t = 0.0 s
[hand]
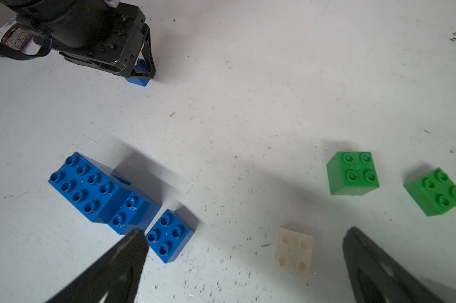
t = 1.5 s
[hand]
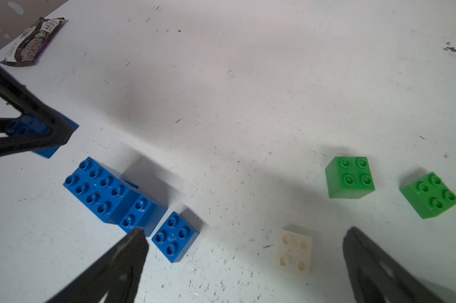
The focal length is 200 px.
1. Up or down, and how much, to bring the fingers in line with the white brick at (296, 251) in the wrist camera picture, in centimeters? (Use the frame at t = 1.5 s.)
Nudge it 9 cm down.
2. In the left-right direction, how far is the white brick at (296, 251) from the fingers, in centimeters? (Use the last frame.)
Around 5 cm right.
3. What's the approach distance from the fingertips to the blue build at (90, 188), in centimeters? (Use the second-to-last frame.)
7 cm from the fingertips.
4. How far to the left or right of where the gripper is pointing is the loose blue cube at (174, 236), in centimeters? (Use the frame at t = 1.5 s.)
7 cm left, roughly.
